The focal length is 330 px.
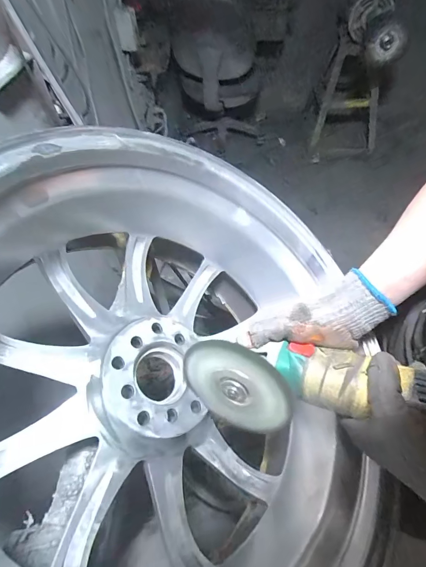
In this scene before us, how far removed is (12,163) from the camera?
0.28m

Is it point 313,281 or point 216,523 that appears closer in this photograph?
point 313,281

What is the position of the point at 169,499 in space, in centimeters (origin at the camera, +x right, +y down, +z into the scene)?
(-4.8, 24.5, 38.4)

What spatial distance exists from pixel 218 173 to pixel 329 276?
0.22 meters

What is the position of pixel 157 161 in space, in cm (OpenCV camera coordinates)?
(-6.6, -14.7, 39.7)

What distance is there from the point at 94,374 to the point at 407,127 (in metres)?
2.19

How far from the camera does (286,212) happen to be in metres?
0.47

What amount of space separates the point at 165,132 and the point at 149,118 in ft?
0.33

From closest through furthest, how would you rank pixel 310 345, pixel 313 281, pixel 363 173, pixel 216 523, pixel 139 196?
pixel 310 345 → pixel 139 196 → pixel 313 281 → pixel 216 523 → pixel 363 173

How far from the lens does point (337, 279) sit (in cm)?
47.3

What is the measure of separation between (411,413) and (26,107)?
729mm

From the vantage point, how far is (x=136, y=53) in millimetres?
1016

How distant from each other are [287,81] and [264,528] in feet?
6.26

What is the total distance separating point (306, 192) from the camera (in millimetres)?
1856

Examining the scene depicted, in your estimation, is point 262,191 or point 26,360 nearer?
point 26,360

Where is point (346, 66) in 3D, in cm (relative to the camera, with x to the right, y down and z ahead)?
(63.1, -103.3, 151.0)

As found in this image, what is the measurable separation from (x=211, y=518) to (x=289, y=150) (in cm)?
172.7

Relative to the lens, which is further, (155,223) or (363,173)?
(363,173)

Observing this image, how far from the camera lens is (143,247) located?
493 millimetres

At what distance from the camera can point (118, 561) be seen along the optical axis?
2.085 ft

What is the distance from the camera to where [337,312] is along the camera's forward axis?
35.4cm

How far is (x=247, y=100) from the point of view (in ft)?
5.36

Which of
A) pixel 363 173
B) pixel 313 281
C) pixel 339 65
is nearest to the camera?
pixel 313 281
